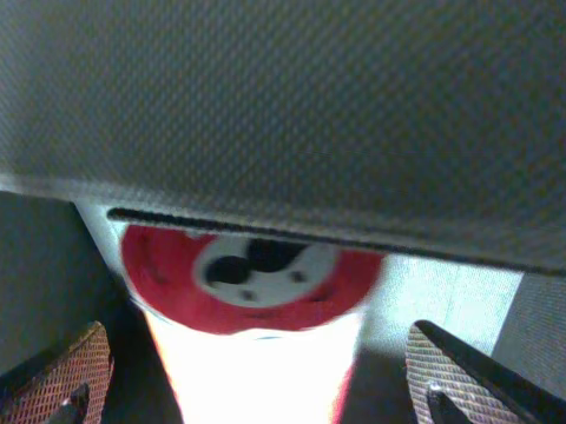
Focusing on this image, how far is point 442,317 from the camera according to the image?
0.155 metres

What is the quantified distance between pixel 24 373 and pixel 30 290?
0.126m

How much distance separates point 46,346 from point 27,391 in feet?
0.461

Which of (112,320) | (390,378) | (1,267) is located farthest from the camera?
(112,320)

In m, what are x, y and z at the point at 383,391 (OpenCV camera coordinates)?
(0.051, 0.092, 0.199)

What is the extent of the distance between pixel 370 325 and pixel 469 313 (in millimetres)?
40

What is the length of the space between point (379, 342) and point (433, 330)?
9.5cm

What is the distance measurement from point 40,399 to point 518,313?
0.489ft

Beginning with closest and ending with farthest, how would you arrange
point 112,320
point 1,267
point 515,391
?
point 515,391 → point 1,267 → point 112,320

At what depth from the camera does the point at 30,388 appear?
60 mm

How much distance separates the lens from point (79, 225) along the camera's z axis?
19.4 centimetres

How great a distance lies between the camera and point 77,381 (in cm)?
7.5

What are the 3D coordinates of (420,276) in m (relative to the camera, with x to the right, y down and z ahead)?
(0.050, 0.024, 0.145)

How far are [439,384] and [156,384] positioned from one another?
189 millimetres

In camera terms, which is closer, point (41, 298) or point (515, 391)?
point (515, 391)

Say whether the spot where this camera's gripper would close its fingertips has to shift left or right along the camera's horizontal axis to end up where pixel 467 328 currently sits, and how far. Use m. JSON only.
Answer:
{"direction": "right", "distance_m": 0.079}

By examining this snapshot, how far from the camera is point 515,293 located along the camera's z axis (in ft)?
0.452

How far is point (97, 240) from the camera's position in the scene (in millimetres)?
202

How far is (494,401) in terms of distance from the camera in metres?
0.065

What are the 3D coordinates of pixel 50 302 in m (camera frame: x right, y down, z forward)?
(-0.113, 0.044, 0.177)

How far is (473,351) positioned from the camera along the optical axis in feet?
0.253

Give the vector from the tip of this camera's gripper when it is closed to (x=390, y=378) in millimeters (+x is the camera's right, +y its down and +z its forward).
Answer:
(60, 47, 96)

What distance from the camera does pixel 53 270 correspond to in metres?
0.179

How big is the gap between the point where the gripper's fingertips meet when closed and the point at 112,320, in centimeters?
15.8

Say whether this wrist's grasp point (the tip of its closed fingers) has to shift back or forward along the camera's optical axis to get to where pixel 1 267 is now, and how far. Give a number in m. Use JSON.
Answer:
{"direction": "forward", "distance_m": 0.059}

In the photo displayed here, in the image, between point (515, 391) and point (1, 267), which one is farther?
point (1, 267)

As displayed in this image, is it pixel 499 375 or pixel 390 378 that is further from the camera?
pixel 390 378
